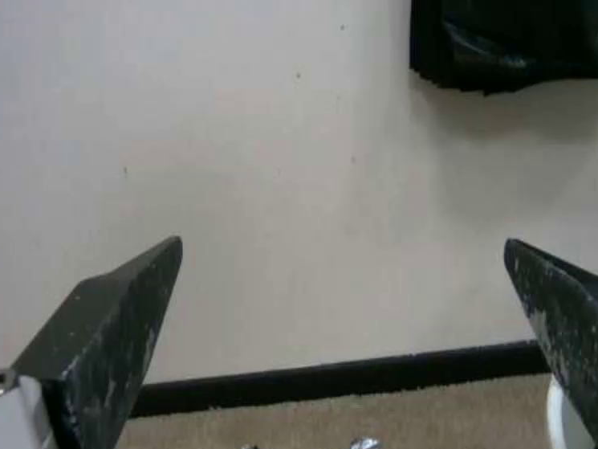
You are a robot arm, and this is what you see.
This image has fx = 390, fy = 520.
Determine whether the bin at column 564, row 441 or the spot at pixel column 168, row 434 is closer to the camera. bin at column 564, row 441
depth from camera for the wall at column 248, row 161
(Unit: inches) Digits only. 23.2
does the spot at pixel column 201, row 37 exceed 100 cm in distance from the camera No.
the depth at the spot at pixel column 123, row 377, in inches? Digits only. 3.6
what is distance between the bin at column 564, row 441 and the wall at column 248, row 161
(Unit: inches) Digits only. 17.9
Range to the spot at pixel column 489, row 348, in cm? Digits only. 68.4
